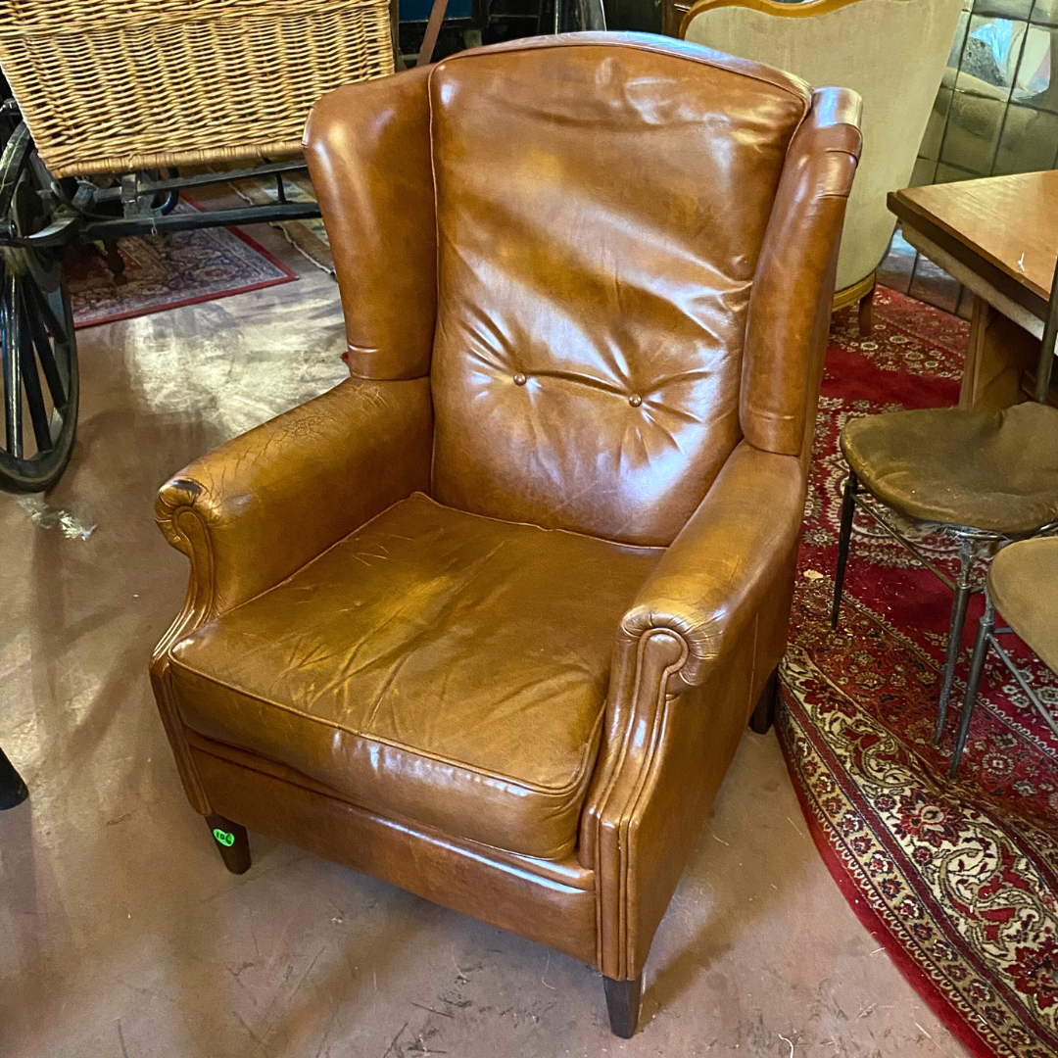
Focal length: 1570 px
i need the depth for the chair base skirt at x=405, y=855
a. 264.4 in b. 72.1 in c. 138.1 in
b
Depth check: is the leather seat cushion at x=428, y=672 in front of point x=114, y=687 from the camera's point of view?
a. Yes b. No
a
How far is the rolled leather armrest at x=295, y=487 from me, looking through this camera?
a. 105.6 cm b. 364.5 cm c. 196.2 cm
c
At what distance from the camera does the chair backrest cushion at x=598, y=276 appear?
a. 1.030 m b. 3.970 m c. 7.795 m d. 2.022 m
d
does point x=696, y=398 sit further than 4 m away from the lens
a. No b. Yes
a
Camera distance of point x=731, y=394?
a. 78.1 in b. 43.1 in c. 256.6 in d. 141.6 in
a
